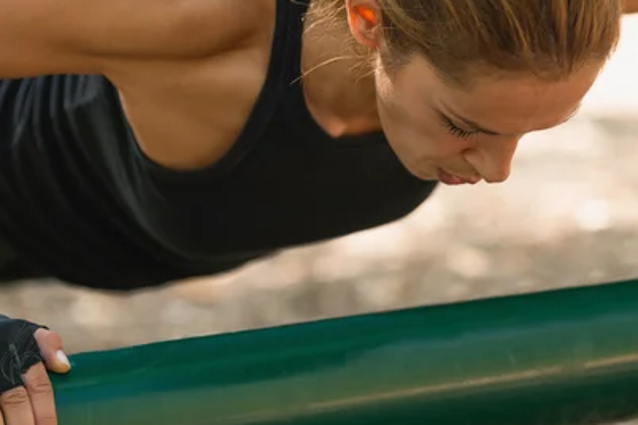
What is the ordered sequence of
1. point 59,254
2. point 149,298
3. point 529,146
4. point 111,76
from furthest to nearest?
1. point 529,146
2. point 149,298
3. point 59,254
4. point 111,76

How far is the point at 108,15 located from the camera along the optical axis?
2443mm

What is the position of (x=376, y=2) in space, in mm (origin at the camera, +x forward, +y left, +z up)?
(2355, -60, 217)

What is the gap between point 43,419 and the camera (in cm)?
198

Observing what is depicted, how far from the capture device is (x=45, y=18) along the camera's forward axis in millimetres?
2378

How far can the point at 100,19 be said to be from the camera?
2440mm

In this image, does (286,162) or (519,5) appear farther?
(286,162)

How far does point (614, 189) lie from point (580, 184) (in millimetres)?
156

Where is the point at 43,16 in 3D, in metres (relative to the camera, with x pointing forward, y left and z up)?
(2.38, 0.29, 0.20)

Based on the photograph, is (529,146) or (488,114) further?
(529,146)

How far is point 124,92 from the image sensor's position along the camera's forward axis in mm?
2714

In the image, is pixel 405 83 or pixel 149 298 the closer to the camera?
pixel 405 83

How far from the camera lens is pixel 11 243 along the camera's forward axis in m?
3.35

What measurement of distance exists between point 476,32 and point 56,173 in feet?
3.87

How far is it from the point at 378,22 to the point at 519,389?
1.40 feet

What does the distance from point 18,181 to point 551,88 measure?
3.93 ft

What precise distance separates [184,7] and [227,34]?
0.42 feet

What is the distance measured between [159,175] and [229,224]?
0.18m

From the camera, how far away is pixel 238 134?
2.82 m

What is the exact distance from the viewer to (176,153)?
286 cm

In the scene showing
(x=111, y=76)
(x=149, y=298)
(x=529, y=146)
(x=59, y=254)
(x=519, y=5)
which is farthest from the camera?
(x=529, y=146)

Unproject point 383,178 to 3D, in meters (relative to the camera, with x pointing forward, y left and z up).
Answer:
(3.03, -0.09, 0.05)

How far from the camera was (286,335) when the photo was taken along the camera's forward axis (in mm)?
2141
